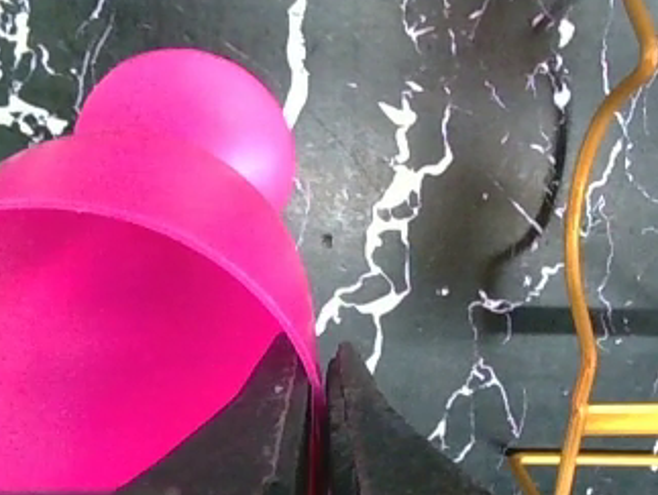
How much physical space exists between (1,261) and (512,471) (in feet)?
0.797

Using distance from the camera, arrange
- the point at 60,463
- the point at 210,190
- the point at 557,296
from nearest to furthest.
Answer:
the point at 210,190
the point at 60,463
the point at 557,296

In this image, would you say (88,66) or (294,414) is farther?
(88,66)

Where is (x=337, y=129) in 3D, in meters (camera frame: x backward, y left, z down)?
(-0.272, -0.003, -0.040)

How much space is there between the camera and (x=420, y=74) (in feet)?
0.877

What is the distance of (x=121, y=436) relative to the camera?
0.163 m

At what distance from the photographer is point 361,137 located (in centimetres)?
27.4

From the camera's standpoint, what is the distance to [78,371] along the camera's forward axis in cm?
16.1

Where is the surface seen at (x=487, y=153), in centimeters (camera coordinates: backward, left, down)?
(-28.0, -5.6, -3.3)

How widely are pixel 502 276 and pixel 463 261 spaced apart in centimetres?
1.6

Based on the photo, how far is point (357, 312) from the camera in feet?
0.979

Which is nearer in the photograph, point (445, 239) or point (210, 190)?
point (210, 190)

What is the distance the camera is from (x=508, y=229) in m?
0.292

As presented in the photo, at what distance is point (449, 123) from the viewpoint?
0.275m

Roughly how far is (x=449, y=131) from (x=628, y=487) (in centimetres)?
17.9

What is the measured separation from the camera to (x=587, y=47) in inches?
10.60

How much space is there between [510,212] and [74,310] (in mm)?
174

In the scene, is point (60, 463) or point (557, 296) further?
point (557, 296)

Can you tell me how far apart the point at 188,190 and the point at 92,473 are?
0.070 meters

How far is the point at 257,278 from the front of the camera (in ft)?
0.359

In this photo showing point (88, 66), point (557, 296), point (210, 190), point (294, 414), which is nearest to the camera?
point (294, 414)

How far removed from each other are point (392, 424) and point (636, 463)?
0.900 ft

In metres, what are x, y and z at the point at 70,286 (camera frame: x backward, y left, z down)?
(-0.162, 0.053, 0.008)
